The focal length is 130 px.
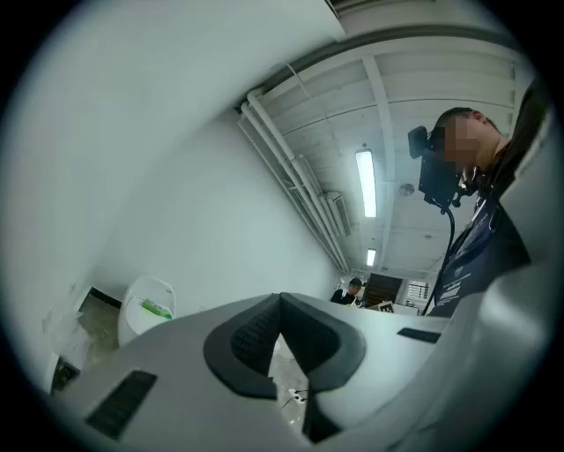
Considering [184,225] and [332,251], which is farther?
[332,251]

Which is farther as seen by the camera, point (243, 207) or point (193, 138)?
point (243, 207)

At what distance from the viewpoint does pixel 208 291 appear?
1777 mm

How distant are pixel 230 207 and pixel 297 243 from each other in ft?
6.879

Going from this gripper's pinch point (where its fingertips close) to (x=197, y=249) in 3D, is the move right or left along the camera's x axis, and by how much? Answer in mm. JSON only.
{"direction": "left", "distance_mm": 1214}

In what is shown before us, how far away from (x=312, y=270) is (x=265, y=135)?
13.212 ft

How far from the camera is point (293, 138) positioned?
2.252 metres

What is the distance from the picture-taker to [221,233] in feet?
6.403

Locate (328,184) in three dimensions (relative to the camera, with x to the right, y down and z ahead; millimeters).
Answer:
(1030, -958, 2885)

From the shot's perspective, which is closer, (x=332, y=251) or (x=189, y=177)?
(x=189, y=177)

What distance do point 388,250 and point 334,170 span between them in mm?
3490

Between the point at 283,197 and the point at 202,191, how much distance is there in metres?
1.743

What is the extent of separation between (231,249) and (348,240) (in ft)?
13.652

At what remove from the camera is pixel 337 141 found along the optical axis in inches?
77.01

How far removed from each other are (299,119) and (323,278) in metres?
5.296

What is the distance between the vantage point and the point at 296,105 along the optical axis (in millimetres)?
1673

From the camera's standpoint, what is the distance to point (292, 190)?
9.768 feet

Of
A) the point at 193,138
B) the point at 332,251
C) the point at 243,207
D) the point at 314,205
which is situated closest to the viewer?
the point at 193,138

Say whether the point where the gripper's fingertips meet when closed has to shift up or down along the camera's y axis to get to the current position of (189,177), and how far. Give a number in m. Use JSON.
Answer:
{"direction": "up", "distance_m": 0.704}

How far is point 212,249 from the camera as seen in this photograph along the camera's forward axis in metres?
1.844

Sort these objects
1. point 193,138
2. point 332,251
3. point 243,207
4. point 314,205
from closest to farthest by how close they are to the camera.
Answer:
point 193,138, point 243,207, point 314,205, point 332,251

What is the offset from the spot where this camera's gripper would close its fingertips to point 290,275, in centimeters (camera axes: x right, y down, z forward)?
(17.6, 128.4, 328.5)

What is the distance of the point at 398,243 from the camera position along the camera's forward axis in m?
3.295

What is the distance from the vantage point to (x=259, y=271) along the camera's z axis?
8.446ft

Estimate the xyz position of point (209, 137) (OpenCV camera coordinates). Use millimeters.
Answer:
(-1103, -1318, 1606)

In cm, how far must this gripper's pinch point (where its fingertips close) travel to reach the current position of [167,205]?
190.3

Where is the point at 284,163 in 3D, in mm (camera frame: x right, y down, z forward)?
(14, -1121, 2266)
